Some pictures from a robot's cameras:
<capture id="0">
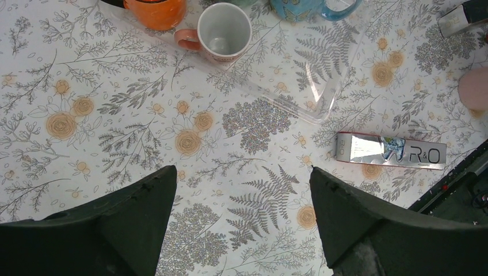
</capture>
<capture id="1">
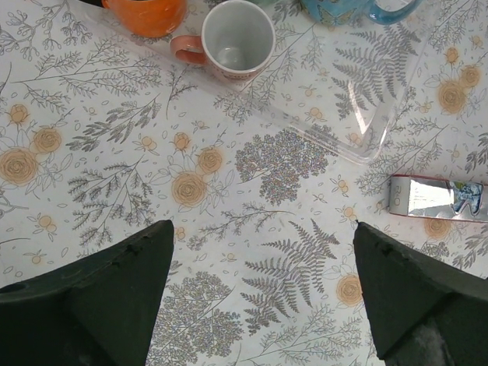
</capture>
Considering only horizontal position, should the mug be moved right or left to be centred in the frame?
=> right
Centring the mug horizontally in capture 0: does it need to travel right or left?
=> right
